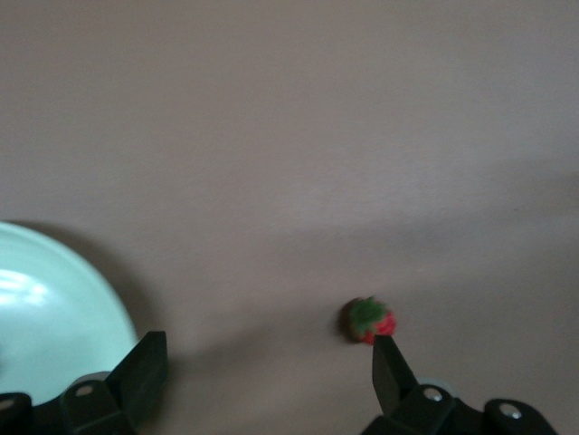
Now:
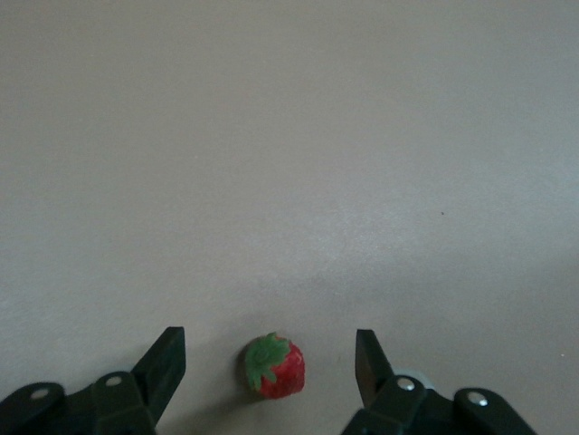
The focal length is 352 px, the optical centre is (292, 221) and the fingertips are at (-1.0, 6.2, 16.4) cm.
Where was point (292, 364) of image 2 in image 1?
[388, 323]
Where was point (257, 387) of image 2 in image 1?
[361, 336]
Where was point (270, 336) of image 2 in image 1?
[370, 299]
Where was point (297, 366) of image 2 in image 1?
[391, 324]
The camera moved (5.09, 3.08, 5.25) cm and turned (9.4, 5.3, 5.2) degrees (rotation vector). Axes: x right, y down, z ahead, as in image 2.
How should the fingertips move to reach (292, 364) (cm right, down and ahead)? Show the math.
In image 1: (388, 323)
Lens distortion: small
With the camera's turn undone = (388, 323) rotated by (-9.4, -5.3, -5.2) degrees = (370, 378)
Shift in x = 370 - 292 = 78 px
Pixels from centre = 370 - 292 = 78 px
Depth = (focal length * move right - pixels from centre * move ahead) / shift = (352 * 5.09 - 78 * 5.25) / 78 = (1791.68 - 409.5) / 78 = 1382.18 / 78 = 17.7 cm
Right of the camera = (x - centre x) * depth / focal length = (292 - 292) * 17.7 / 352 = 0.0 cm
Down from the camera = (y - centre y) * depth / focal length = (364 - 221) * 17.7 / 352 = 7.2 cm
From the fingertips = (right, down, depth) - fingertips = (0.0, 7.2, 17.7) - (-1.0, 6.2, 16.4) = (1.0, 1.0, 1.3) cm
Between the fingers? maybe
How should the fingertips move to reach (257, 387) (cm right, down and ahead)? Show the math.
In image 1: (361, 336)
Lens distortion: small
With the camera's turn undone = (361, 336) rotated by (-9.4, -5.3, -5.2) degrees = (345, 396)
Shift in x = 345 - 257 = 88 px
Pixels from centre = 345 - 292 = 53 px
Depth = (focal length * move right - pixels from centre * move ahead) / shift = (352 * 5.09 - 53 * 5.25) / 88 = (1791.68 - 278.25) / 88 = 1513.43 / 88 = 17.2 cm
Right of the camera = (x - centre x) * depth / focal length = (257 - 292) * 17.2 / 352 = -1.7 cm
Down from the camera = (y - centre y) * depth / focal length = (387 - 221) * 17.2 / 352 = 8.1 cm
From the fingertips = (right, down, depth) - fingertips = (-1.7, 8.1, 17.2) - (-1.0, 6.2, 16.4) = (-0.7, 1.9, 0.8) cm
Between the fingers? no
